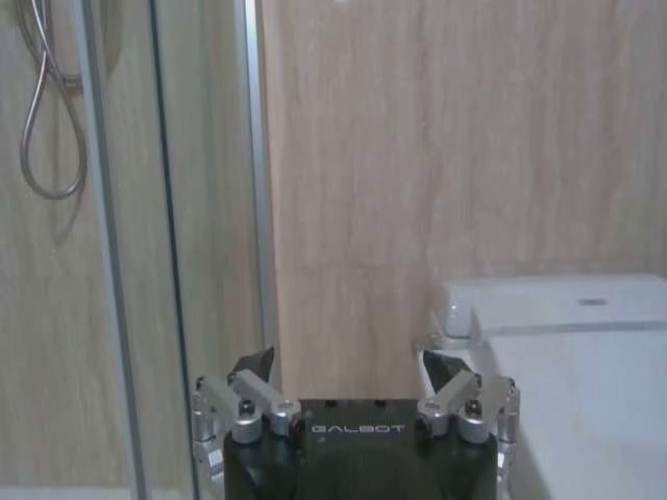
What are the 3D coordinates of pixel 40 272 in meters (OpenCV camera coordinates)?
(-0.728, 0.029, 0.816)

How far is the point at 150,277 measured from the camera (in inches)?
31.19

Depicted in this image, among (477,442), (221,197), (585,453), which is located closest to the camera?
(477,442)

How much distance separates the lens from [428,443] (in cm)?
12.4

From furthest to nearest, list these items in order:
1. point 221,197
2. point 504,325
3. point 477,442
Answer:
point 221,197 > point 504,325 > point 477,442

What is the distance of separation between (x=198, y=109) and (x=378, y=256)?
46.5 cm

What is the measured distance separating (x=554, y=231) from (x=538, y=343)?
35.7cm

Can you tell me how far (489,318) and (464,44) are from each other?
0.45 m

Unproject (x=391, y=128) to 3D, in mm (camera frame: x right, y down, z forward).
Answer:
(116, -211, 745)

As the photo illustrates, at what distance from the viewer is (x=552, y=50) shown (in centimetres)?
70.3

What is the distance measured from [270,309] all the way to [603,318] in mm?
632

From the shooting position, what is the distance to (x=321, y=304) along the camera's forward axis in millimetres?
805

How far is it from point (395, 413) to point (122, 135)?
842 mm

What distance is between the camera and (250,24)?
0.69 meters

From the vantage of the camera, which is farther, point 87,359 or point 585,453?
point 87,359

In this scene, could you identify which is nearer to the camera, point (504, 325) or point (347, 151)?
point (504, 325)

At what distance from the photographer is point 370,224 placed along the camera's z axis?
0.78 meters

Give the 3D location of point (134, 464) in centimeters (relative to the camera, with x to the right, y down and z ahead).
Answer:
(-23.6, 18.0, 38.8)

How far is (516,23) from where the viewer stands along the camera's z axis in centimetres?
70.1

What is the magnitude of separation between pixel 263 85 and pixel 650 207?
0.87 metres

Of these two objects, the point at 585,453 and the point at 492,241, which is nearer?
the point at 585,453

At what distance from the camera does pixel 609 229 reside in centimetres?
74.6

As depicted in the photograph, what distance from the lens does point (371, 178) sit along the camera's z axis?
76.1 cm
